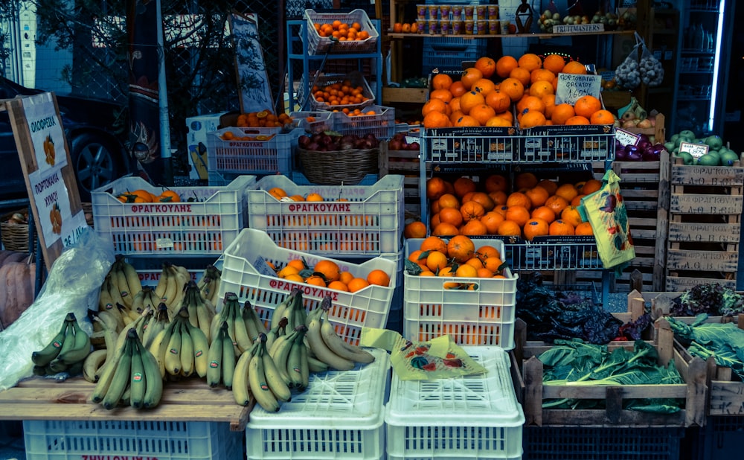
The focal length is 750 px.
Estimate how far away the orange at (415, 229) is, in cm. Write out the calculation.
Opposite edges: (404, 230), (427, 230)
True size ≈ 15.3 cm
Size in the image = 427 − 404 = 23 px
Distance from the camera = focal length × true size ÷ size in the image = 750 × 15.3 ÷ 23 = 498.9 cm
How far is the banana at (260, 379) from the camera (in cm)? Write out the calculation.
Opposite edges: (259, 336), (274, 412)
True size ≈ 33.8 cm
Size in the image = √((274 − 259)² + (412 − 336)²) = 77 px
Distance from the camera = focal length × true size ÷ size in the image = 750 × 33.8 ÷ 77 = 329.2 cm
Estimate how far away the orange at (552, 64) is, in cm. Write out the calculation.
Opposite edges: (544, 58), (563, 68)
True size ≈ 15.1 cm
Size in the image = √((563 − 544)² + (68 − 58)²) = 21 px
Distance from the camera = focal length × true size ÷ size in the image = 750 × 15.1 ÷ 21 = 539.3 cm
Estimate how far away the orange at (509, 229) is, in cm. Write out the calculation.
Opposite edges: (497, 230), (521, 230)
True size ≈ 15.6 cm
Size in the image = 521 − 497 = 24 px
Distance from the camera = focal length × true size ÷ size in the image = 750 × 15.6 ÷ 24 = 487.5 cm
